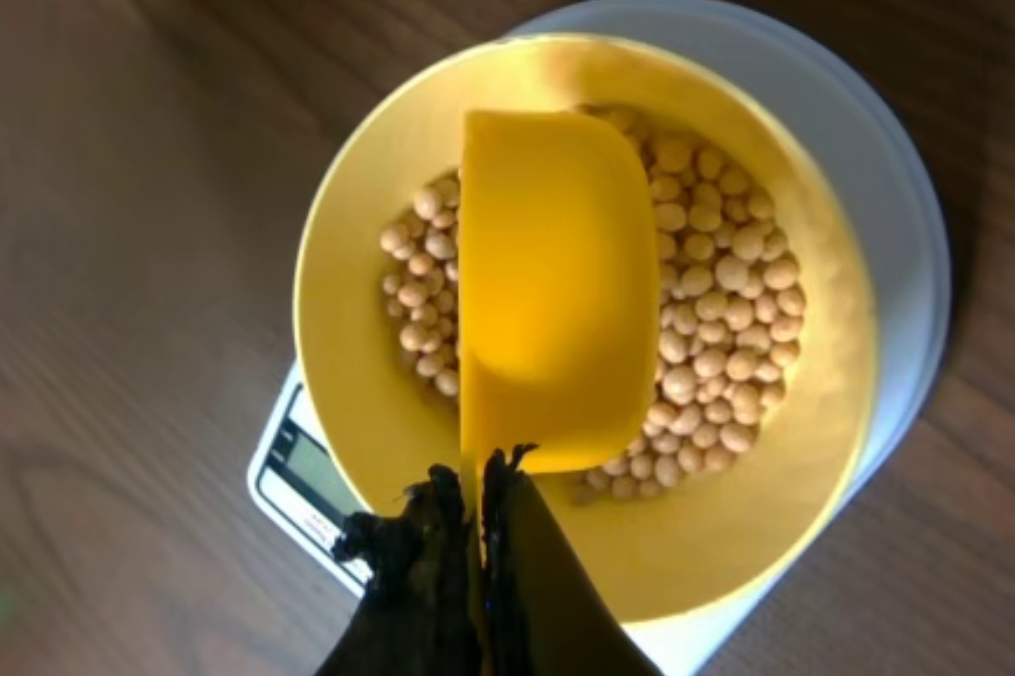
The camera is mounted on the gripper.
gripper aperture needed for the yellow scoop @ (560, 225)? roughly 3.1 cm
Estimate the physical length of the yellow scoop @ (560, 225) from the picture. roughly 5.8 cm
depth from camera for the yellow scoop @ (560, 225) roughly 11.9 cm
